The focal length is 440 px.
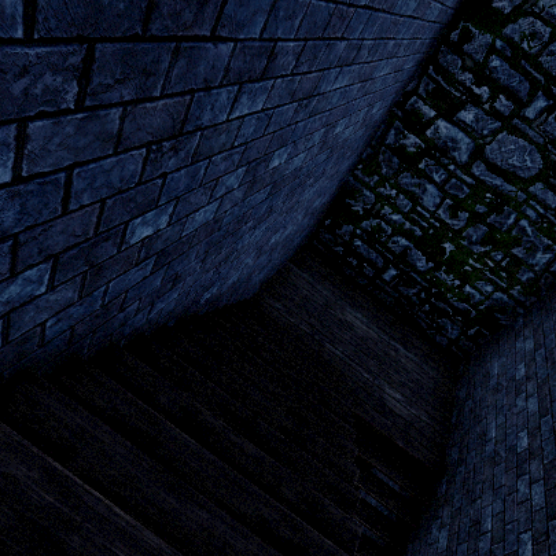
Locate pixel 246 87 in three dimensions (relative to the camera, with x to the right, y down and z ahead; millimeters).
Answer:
(-135, -857, 2146)

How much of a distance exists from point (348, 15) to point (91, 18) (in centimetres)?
200

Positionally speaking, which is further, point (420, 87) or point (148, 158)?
point (420, 87)

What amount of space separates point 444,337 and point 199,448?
24.2 feet

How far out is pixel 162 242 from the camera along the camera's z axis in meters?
2.43

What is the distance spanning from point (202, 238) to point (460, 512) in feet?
16.0

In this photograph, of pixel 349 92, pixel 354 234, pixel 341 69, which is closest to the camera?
pixel 341 69

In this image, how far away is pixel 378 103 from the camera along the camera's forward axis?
5728 mm

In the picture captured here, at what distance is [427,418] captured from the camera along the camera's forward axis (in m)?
6.99

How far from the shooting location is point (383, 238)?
830 centimetres

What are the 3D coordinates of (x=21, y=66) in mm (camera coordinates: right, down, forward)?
(-566, -460, 1080)

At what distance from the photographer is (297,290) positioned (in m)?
7.84

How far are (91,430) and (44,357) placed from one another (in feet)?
1.41

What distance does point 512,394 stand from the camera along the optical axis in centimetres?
610

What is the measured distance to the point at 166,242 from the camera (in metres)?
2.49

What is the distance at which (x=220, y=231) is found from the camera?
3.25 m

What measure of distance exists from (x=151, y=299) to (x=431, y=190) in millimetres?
6057

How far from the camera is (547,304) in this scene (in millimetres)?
7122

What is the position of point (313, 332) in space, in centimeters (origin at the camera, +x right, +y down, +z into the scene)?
(61, 94, 722)

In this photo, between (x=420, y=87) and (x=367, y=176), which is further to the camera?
(x=367, y=176)

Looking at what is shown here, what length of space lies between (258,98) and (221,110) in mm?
353

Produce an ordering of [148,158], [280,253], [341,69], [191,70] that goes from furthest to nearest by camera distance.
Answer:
[280,253] → [341,69] → [148,158] → [191,70]

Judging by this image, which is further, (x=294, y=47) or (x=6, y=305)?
(x=294, y=47)
